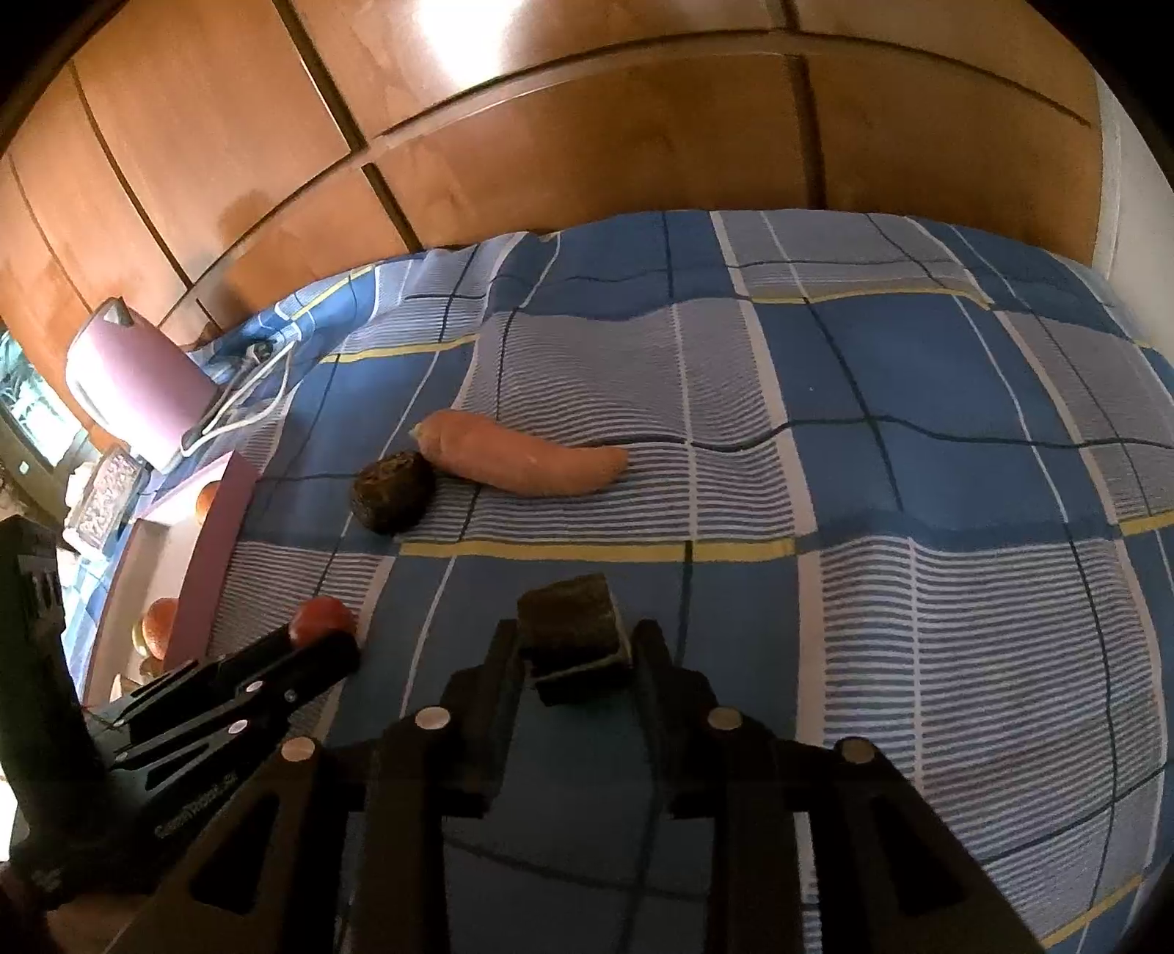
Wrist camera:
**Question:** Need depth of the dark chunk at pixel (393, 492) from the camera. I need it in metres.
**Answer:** 0.189

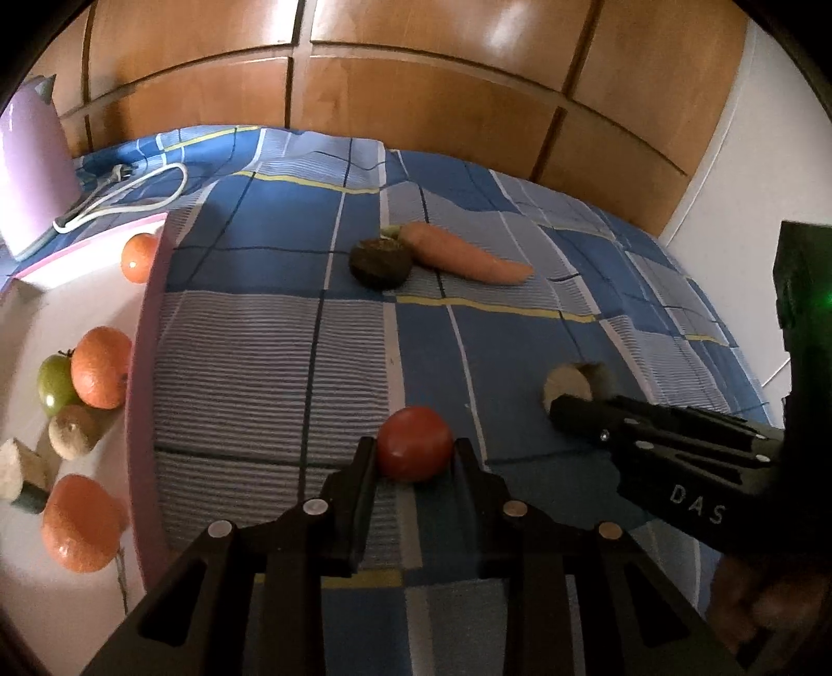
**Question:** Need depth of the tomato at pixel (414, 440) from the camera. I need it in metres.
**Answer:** 0.111

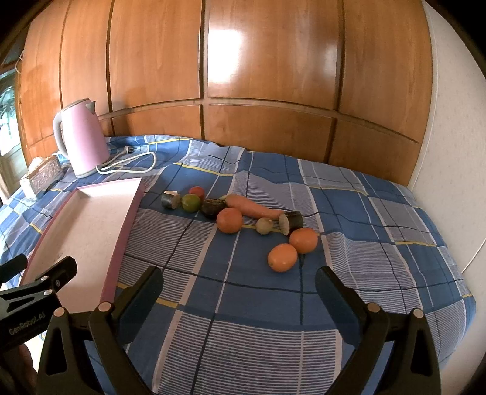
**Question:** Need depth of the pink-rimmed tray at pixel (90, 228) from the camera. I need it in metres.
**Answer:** 0.256

